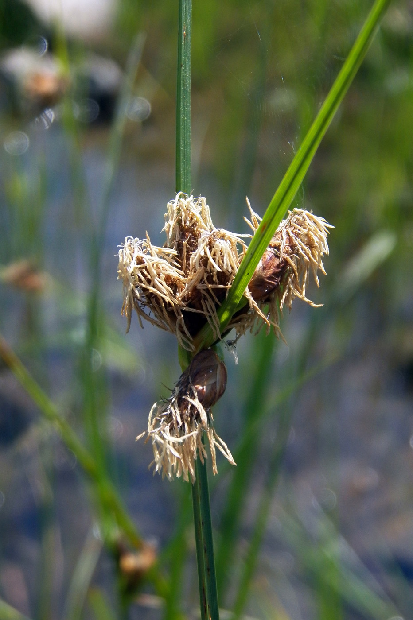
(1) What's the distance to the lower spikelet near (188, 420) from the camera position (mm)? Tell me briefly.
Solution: The lower spikelet near (188, 420) appears at a camera distance of 111 millimetres.
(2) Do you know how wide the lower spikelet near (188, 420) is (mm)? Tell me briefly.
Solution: The real width of the lower spikelet near (188, 420) is roughly 12 millimetres.
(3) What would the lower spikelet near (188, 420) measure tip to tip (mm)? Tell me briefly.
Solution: Measured end to end, the lower spikelet near (188, 420) is approximately 20 millimetres.
